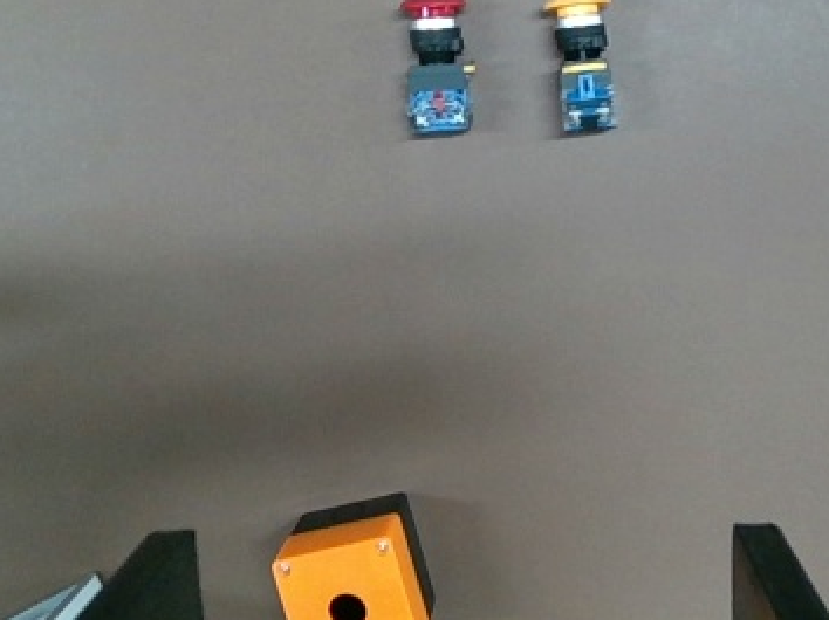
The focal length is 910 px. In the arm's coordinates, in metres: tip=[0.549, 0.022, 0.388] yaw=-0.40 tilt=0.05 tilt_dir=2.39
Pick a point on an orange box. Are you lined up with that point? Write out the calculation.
Orange box: at (352, 590)
Spot straight below the gripper: (534, 249)
Offset right in the picture ≈ -0.103 m
Offset up in the picture ≈ -0.189 m
Picture right, in the arm's axes = (cos(yaw), sin(yaw)) = (cos(-0.40), sin(-0.40)) = (0.921, -0.389)
Picture up, in the arm's axes = (-sin(yaw), cos(yaw)) = (0.389, 0.921)
Move = offset right · picture right + offset up · picture up = -0.103 · (0.921, -0.389) + (-0.189) · (0.389, 0.921) = (-0.168, -0.134) m
Goal = tip + move = (0.549, 0.022) + (-0.168, -0.134) = (0.381, -0.112) m
Distance to move = √((-0.168)² + (-0.134)²) = 0.215 m
Lined up (within 0.02 m)? 0.215 ≥ 0.02, so no
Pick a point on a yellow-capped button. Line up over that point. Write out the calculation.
Yellow-capped button: at (579, 69)
Spot straight below the gripper: (534, 249)
Offset right in the picture ≈ 0.027 m
Offset up in the picture ≈ 0.106 m
Picture right, in the arm's axes = (cos(yaw), sin(yaw)) = (cos(-0.40), sin(-0.40)) = (0.921, -0.389)
Picture up, in the arm's axes = (-sin(yaw), cos(yaw)) = (0.389, 0.921)
Move = offset right · picture right + offset up · picture up = 0.027 · (0.921, -0.389) + 0.106 · (0.389, 0.921) = (0.066, 0.087) m
Goal = tip + move = (0.549, 0.022) + (0.066, 0.087) = (0.615, 0.109) m
Distance to move = √(0.066² + 0.087²) = 0.109 m
Lined up before the move (within 0.02 m)? 0.109 ≥ 0.02, so no
